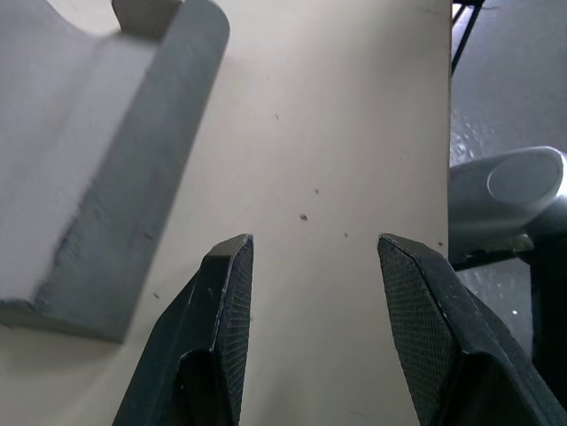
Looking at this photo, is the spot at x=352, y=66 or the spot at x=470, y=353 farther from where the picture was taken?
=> Probably the spot at x=352, y=66.
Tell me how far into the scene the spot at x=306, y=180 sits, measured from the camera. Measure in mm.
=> Somewhere near 162 millimeters.
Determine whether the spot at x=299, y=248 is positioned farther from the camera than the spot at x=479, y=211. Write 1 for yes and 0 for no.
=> 0
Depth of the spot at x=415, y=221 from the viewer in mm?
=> Its depth is about 155 millimeters.
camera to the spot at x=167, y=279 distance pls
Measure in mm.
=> About 134 millimeters.
